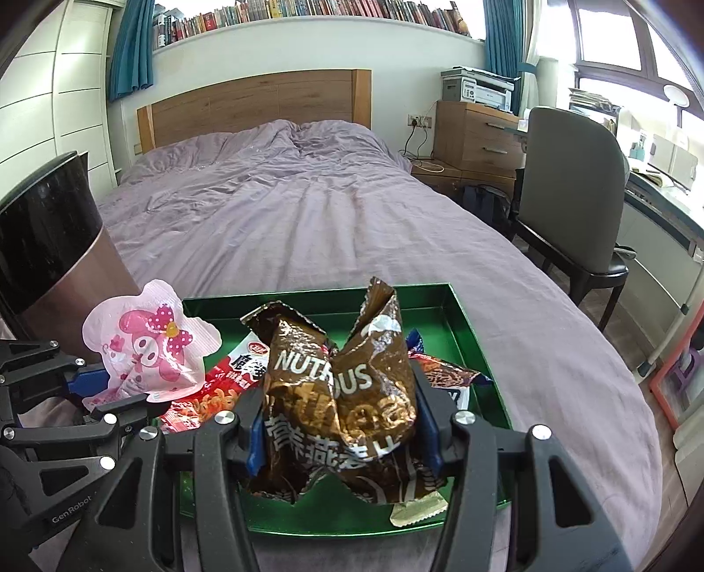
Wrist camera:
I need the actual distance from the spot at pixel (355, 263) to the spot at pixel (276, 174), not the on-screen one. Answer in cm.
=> 53.4 centimetres
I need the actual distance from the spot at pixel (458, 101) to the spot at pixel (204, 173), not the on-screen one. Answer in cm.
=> 142.8 centimetres
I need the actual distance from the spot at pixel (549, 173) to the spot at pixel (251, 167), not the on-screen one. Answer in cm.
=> 97.1 centimetres
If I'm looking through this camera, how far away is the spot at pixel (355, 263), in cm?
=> 34.4 centimetres
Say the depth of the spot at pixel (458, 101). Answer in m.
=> 1.192 metres
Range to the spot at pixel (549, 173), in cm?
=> 59.6 centimetres
